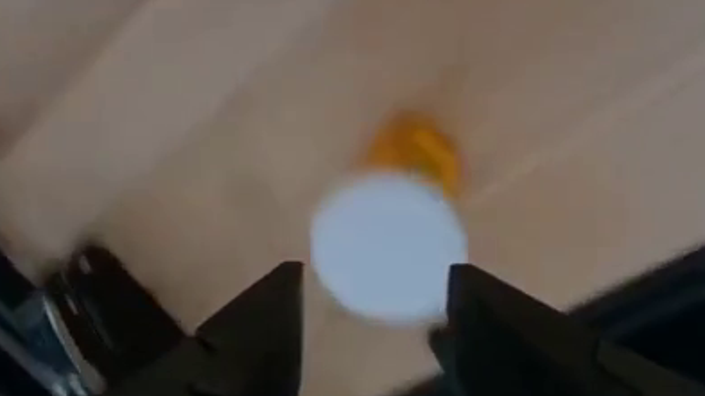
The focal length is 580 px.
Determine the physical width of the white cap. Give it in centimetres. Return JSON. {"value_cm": 4.7}
